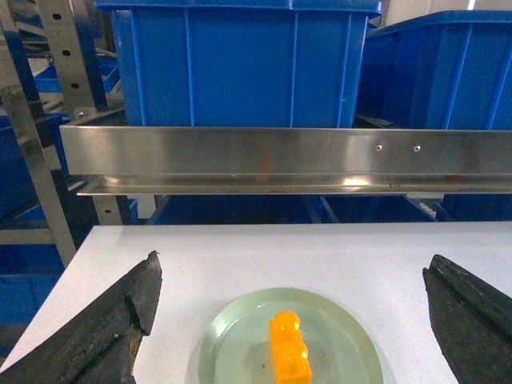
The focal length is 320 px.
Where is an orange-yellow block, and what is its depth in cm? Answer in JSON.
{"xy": [289, 350], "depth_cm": 29.8}
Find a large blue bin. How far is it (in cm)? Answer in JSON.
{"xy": [228, 63], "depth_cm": 41.0}
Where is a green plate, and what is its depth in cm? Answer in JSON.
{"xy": [234, 354], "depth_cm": 34.1}
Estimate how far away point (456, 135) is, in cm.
46.2
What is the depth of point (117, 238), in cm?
51.6
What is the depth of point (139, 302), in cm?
8.6
